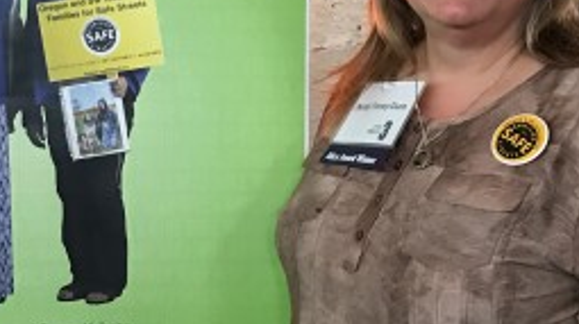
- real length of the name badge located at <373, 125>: 0.1 m.
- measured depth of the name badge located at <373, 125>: 1.4 m.
